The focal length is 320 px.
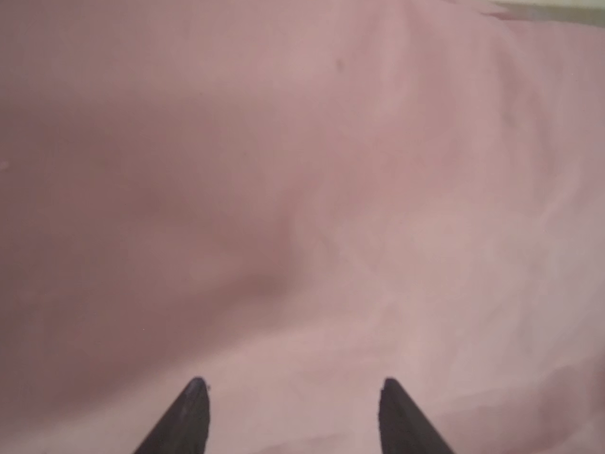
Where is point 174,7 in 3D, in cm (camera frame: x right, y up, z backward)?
(-5.1, 8.1, -12.2)

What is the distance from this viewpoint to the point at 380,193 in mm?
140

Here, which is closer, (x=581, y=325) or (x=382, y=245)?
(x=382, y=245)

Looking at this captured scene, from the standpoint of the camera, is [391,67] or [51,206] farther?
[391,67]

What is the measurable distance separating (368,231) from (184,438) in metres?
0.096

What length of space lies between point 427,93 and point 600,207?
0.120 metres

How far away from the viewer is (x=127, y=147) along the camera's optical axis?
11.9 centimetres

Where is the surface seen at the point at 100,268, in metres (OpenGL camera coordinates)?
(-0.077, -0.014, -0.119)

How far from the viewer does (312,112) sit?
5.29 inches

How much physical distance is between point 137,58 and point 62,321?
0.096 m

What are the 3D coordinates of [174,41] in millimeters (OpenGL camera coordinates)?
(-51, 68, -122)

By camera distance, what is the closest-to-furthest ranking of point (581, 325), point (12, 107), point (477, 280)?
point (12, 107) < point (477, 280) < point (581, 325)

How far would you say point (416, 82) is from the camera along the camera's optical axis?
0.475 feet

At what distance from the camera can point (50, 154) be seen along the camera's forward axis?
112 millimetres

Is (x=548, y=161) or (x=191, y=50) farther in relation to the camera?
(x=548, y=161)

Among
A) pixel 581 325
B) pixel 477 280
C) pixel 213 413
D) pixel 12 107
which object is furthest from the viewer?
pixel 581 325

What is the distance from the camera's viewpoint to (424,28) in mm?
147

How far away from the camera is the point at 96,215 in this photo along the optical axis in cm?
11.8

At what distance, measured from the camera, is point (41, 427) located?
0.375 feet

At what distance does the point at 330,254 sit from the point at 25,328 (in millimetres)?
115

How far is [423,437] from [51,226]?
5.19 inches

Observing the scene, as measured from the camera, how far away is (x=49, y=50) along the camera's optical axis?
4.36 inches

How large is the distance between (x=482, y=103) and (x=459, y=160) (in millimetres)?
30
